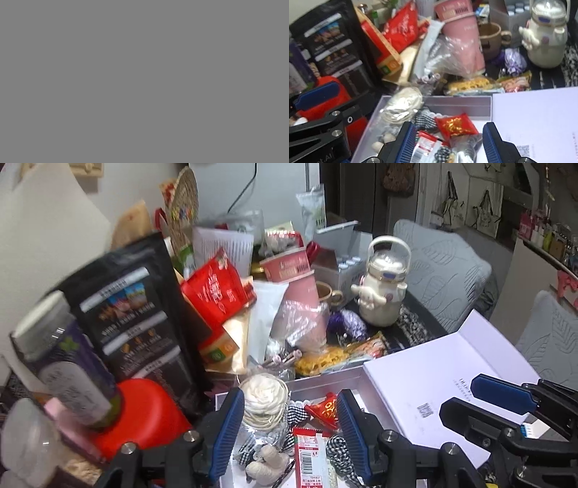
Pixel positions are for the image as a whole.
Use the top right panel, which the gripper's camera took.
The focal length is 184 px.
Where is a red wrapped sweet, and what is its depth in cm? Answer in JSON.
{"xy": [456, 126], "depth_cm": 30.2}
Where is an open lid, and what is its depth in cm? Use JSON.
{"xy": [572, 137], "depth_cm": 20.3}
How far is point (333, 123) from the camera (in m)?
0.109
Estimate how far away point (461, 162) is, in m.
0.234
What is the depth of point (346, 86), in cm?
34.1
